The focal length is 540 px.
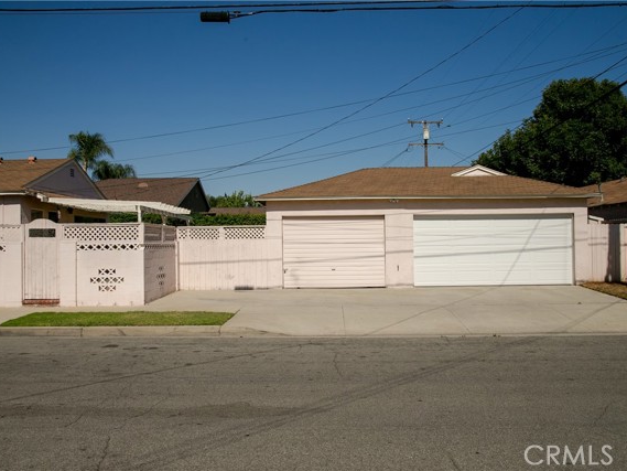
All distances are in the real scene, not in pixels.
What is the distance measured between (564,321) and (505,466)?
7.75 meters

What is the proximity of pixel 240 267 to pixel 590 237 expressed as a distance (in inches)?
439

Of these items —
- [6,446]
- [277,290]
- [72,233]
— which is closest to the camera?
[6,446]

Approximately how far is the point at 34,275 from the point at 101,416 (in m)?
9.60

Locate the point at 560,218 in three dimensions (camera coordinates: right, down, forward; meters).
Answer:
(7.88, -0.53, 17.29)

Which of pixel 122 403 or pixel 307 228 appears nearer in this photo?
pixel 122 403

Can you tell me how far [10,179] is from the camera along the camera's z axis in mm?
19088

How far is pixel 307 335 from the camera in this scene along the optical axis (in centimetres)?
1020

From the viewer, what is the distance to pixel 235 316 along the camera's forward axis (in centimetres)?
1191

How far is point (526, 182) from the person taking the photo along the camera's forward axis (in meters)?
18.9

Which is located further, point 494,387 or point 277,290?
point 277,290

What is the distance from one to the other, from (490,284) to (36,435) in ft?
48.3

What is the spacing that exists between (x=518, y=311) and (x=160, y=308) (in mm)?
8359

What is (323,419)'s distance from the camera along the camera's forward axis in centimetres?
529

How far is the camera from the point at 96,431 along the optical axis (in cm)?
502

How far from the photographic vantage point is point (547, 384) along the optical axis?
6.50 m

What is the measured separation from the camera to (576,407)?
559cm

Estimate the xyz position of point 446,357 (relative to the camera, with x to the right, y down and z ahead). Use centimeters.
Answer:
(199, 183, 810)

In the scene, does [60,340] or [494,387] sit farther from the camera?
[60,340]

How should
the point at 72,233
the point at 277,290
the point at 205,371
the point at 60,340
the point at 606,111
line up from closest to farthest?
the point at 205,371
the point at 60,340
the point at 72,233
the point at 277,290
the point at 606,111

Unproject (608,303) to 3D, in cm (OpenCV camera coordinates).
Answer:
(712, 165, 1304)

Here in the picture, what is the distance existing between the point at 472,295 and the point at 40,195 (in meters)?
13.3

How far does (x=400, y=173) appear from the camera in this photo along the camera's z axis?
21713mm
